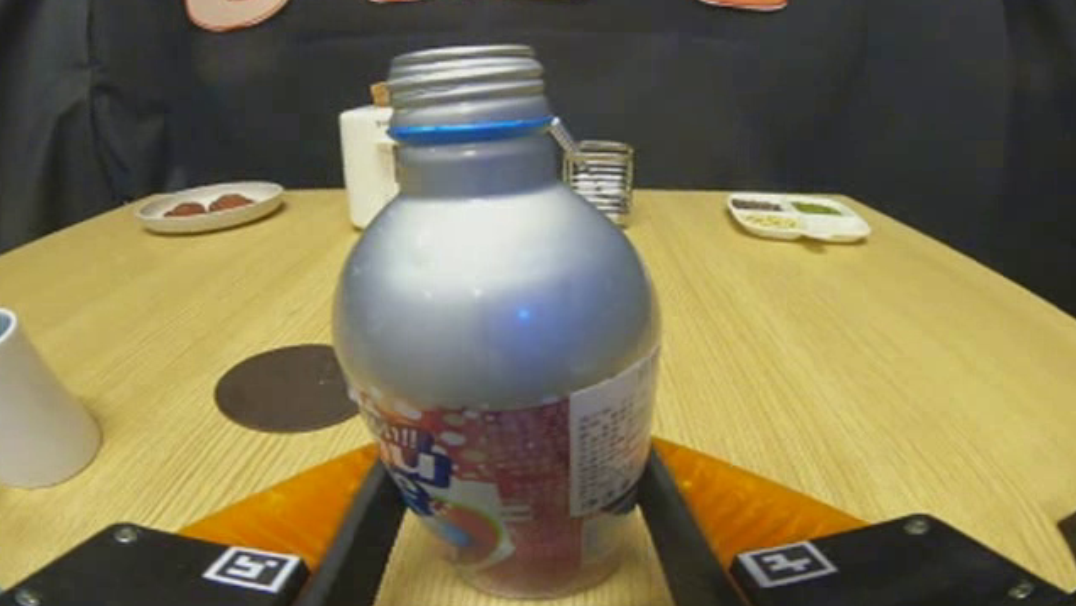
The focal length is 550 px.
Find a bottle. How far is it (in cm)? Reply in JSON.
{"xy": [493, 314], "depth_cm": 9.2}
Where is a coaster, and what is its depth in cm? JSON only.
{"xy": [281, 393], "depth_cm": 30.3}
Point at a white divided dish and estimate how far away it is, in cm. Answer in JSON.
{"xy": [779, 215], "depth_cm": 58.8}
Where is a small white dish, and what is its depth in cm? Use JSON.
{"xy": [192, 195], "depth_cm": 79.5}
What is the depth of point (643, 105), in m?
0.81
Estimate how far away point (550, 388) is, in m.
0.09
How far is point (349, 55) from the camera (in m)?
0.85
